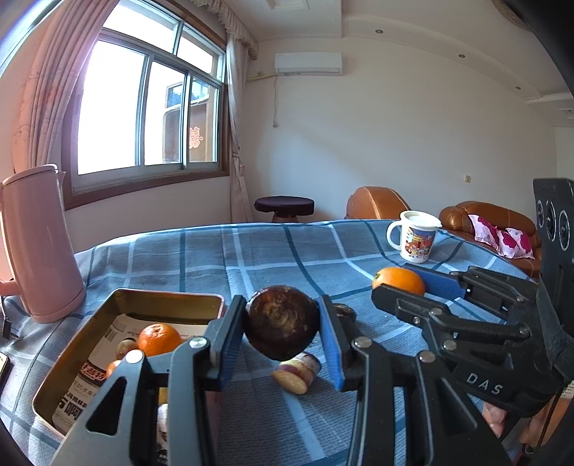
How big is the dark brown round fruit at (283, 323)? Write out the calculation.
Physical size: about 3.7 cm
Opposite edges: (249, 299), (310, 342)
Size in pixels = sqrt((310 - 249)^2 + (342 - 299)^2) = 75 px
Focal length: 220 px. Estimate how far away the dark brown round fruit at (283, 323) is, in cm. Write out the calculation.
Depth = focal length * physical size / size in pixels = 220 * 3.7 / 75 = 10.9 cm
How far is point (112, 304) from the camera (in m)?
0.20
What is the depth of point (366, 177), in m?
2.26
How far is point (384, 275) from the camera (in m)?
0.14
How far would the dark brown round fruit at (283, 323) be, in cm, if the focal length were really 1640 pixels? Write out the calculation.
Depth = focal length * physical size / size in pixels = 1640 * 3.7 / 75 = 80.9 cm
